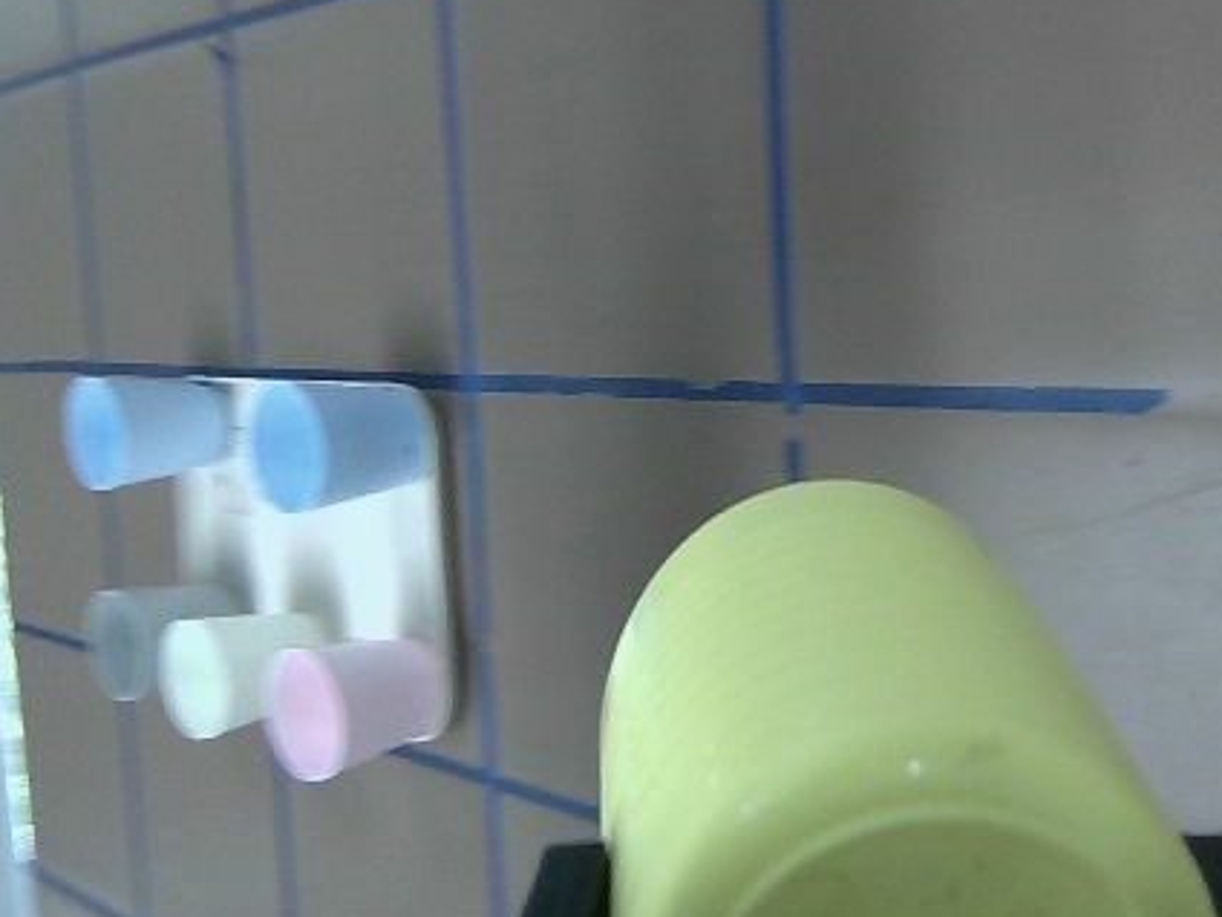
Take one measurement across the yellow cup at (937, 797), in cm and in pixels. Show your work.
True span ≈ 6.1 cm
Edge pixels: (603, 797), (1151, 797)
Span in pixels = 1151 - 603 = 548 px
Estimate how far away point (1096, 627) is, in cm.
56.1
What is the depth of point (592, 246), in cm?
73.1
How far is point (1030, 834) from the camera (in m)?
0.116
